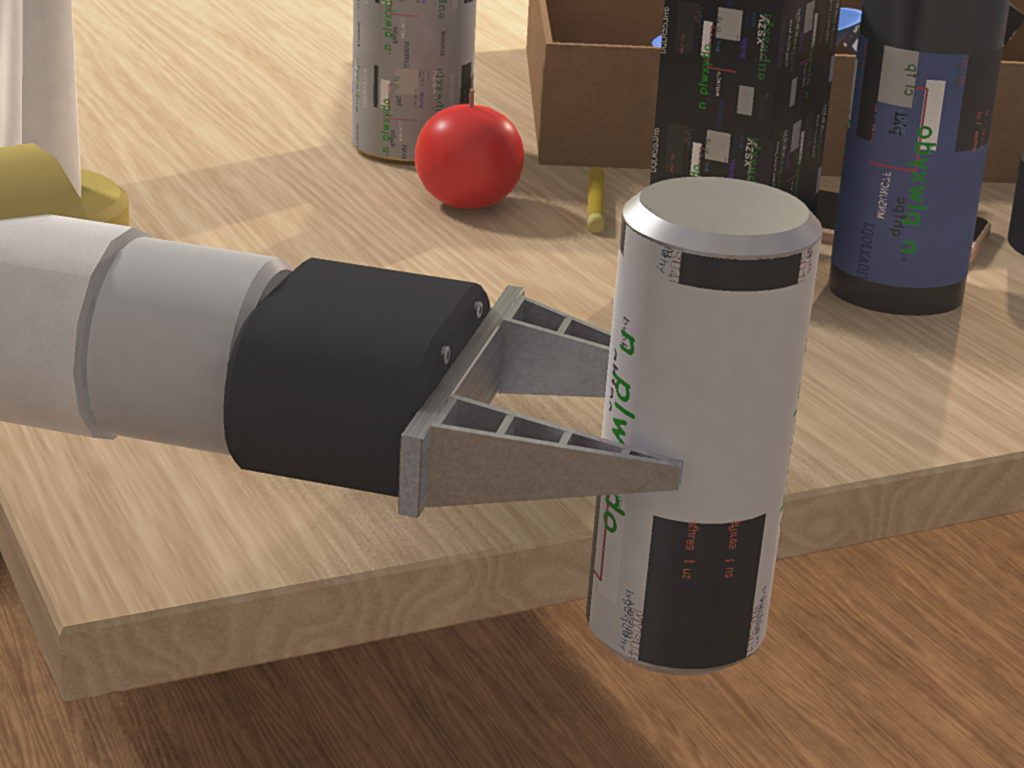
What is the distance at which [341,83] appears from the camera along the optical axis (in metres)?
1.284

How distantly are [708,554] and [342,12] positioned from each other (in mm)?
1059

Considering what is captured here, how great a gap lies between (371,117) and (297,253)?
0.565 ft

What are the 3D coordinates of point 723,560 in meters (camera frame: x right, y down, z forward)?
(0.058, 0.048, 0.506)

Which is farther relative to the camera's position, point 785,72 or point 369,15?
point 369,15

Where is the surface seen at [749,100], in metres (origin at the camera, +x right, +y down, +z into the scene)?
(0.115, -0.137, 0.893)

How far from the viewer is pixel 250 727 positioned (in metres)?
1.773

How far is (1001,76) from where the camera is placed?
43.80 inches

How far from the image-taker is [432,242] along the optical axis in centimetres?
99.0

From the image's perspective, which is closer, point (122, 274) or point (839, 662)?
point (122, 274)

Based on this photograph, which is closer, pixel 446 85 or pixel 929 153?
pixel 929 153

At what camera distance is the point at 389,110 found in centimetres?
110.0

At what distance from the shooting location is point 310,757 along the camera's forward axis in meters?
1.733

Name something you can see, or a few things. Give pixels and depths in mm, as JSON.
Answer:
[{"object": "can", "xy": [705, 411], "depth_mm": 485}]

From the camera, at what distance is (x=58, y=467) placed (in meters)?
0.727

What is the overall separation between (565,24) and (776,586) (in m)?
0.879

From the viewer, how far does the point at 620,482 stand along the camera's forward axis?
491mm

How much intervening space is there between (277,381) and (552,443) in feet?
0.254
